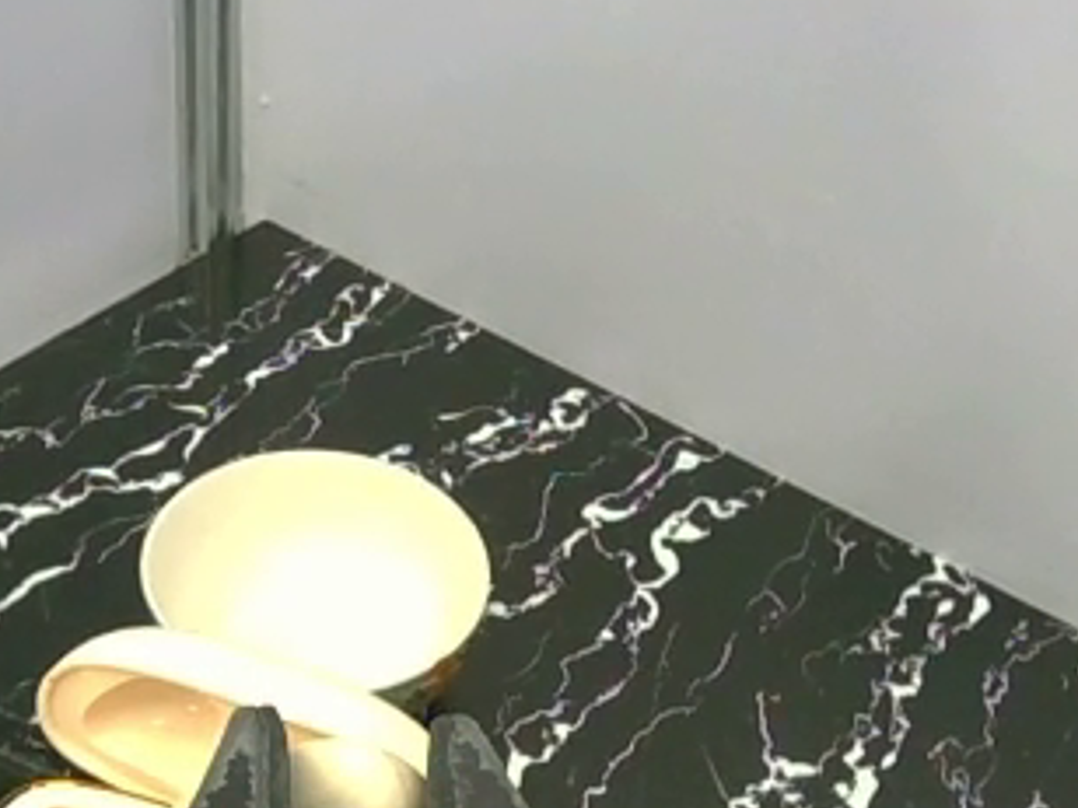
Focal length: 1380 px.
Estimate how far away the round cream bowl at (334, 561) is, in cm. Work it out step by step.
Real size ~ 15.3 cm
Edges: (167, 507), (482, 614)
Size in pixels = sqrt((482 - 167)**2 + (614 - 507)**2) = 333 px
Distance = focal length * real size / size in pixels = 1380 * 15.3 / 333 = 63.4 cm
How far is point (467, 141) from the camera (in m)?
0.803
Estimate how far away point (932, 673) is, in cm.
69.4
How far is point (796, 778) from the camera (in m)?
0.639
